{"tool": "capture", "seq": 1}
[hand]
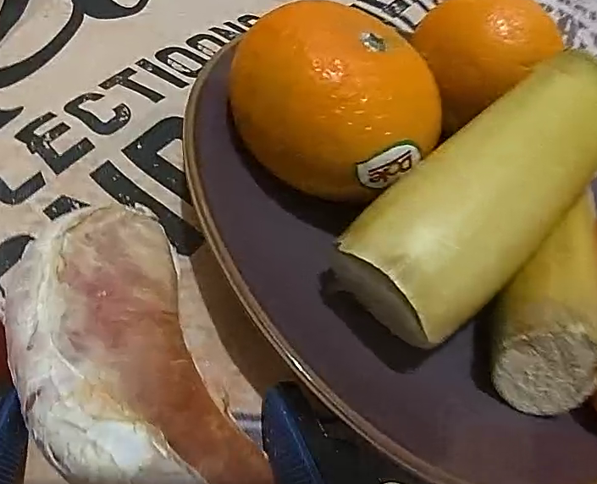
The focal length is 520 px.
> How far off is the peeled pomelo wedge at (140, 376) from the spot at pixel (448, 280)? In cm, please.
7.1 cm.
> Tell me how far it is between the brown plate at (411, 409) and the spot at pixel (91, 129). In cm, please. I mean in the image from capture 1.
12.5 cm.
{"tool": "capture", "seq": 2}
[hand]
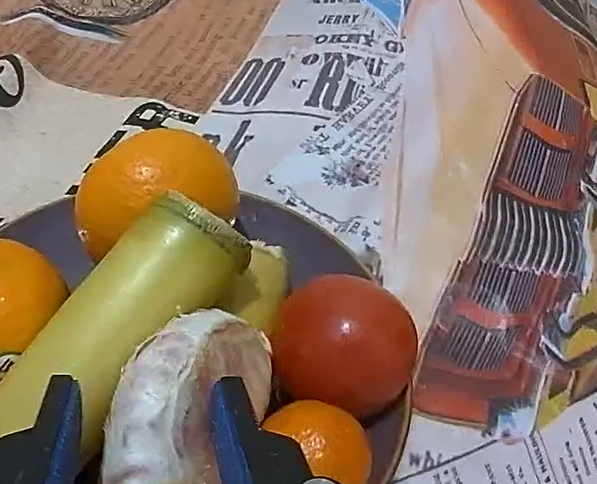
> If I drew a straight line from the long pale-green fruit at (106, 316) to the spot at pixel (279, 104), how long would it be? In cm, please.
20.7 cm.
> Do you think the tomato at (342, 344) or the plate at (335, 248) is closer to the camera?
The tomato.
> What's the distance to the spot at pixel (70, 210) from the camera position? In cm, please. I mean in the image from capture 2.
22.8 cm.
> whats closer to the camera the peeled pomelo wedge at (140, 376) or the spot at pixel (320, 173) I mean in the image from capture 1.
The peeled pomelo wedge at (140, 376).
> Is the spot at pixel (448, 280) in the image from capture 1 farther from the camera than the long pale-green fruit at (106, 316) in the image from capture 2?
No.
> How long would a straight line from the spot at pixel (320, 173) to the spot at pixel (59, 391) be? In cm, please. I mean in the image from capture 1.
8.3 cm.
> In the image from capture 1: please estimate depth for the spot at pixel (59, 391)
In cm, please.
9.3 cm.
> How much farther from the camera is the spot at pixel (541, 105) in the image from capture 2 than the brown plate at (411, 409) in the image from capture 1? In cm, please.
18.5 cm.
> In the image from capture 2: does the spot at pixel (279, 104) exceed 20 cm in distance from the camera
Yes.
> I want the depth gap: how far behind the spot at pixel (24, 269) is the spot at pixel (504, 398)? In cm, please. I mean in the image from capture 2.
2.6 cm.
